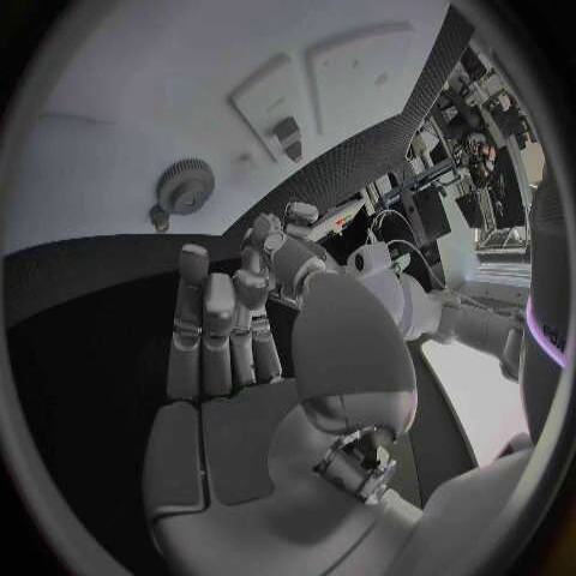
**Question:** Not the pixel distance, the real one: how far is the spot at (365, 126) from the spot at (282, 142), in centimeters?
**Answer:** 17.2 centimeters

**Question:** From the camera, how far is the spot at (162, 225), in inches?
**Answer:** 5.3 inches

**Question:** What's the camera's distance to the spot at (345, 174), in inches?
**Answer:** 13.6 inches

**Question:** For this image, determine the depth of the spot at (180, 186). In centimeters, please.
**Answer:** 11.8 centimeters

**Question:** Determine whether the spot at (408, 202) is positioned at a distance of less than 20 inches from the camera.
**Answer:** no

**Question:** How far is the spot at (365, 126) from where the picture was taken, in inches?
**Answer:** 7.4 inches

